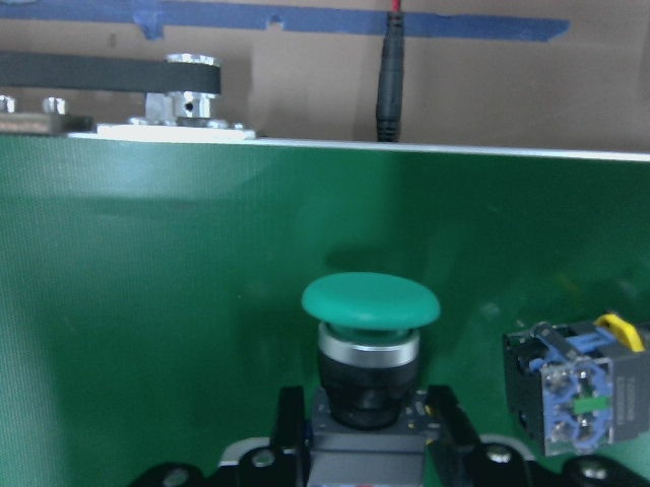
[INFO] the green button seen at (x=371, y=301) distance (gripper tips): 50 mm
